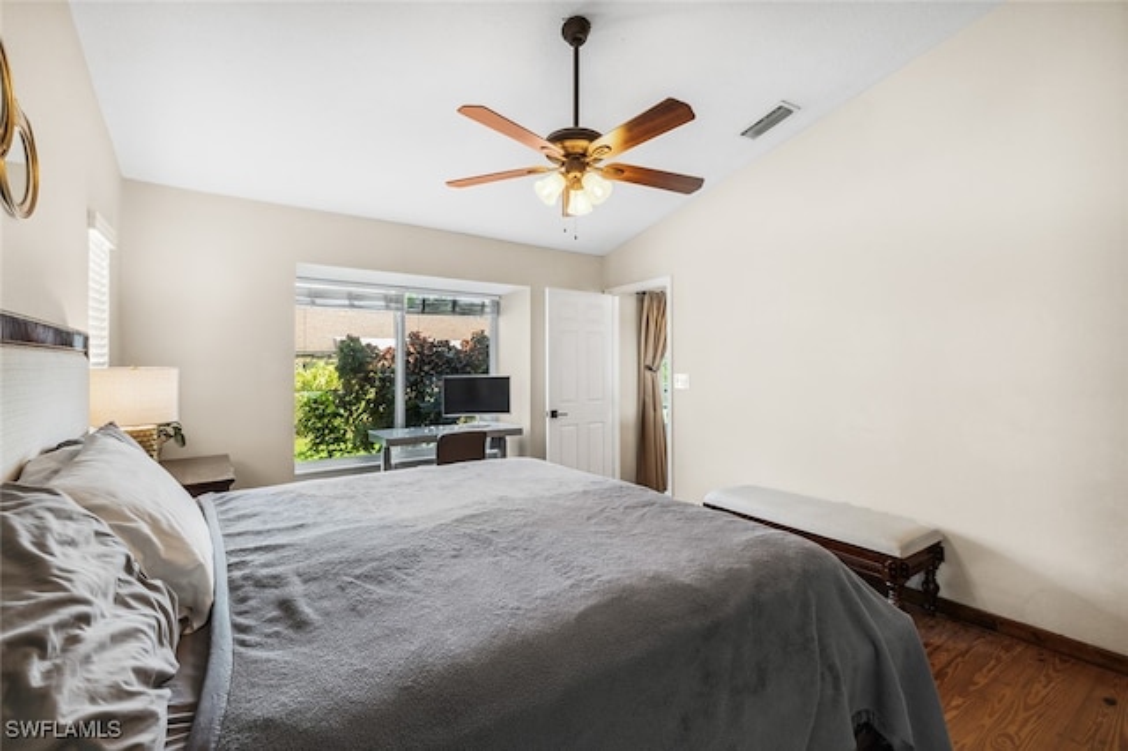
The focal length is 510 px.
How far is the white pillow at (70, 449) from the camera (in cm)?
134.5
